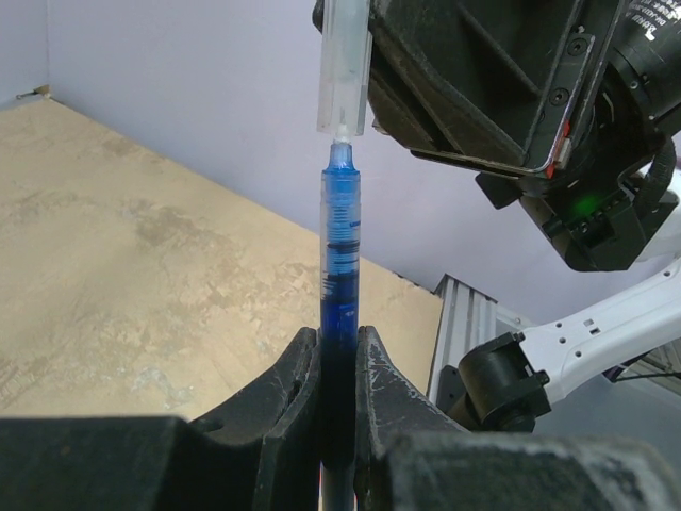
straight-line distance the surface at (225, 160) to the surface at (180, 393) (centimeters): 41.6
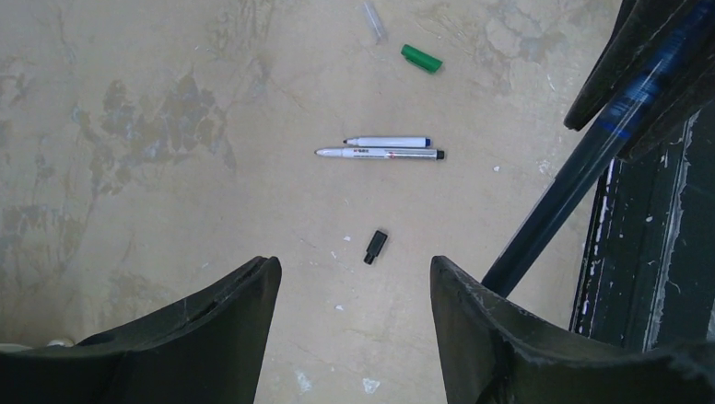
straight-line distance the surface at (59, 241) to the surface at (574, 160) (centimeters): 52.6
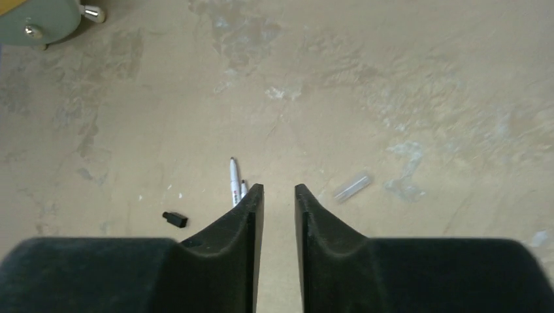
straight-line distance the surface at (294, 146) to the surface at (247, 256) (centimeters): 24.8
